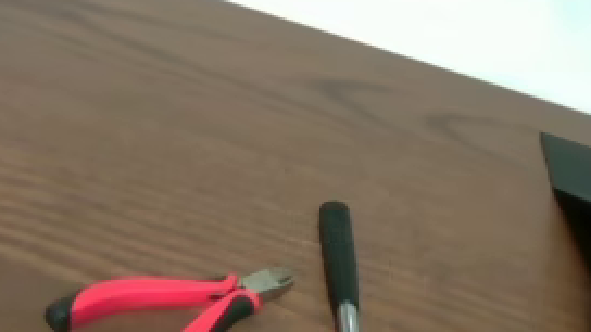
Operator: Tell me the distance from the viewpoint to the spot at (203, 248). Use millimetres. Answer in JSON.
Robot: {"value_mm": 357}
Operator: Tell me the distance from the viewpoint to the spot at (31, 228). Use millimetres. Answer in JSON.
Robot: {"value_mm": 345}
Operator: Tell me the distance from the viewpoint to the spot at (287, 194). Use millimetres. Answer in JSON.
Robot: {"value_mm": 410}
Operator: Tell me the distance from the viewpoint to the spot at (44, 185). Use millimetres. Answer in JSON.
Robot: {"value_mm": 374}
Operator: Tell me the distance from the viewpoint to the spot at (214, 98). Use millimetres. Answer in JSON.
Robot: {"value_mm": 480}
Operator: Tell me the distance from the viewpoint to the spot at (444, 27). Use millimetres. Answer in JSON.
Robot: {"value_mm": 588}
